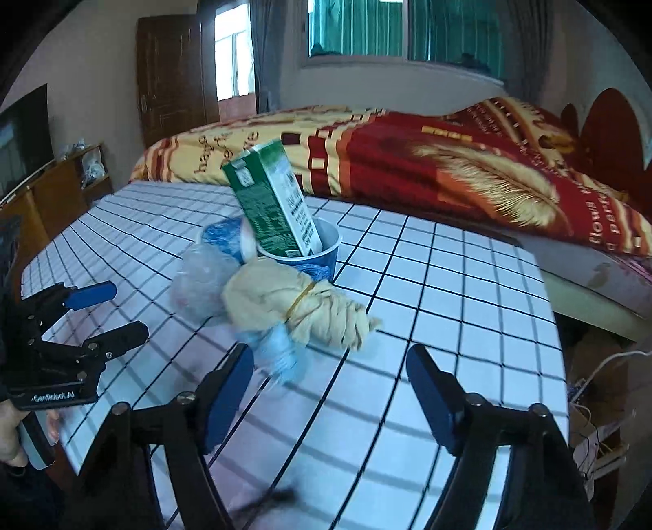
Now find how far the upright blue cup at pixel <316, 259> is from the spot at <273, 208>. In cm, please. 5.7 centimetres
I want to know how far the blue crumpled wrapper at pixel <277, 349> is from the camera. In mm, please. 171 millimetres
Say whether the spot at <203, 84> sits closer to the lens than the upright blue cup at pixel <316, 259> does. no
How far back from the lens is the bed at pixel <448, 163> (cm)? 36.9 centimetres
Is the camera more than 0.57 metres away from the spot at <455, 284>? no
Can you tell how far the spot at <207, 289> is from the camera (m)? 0.184 metres
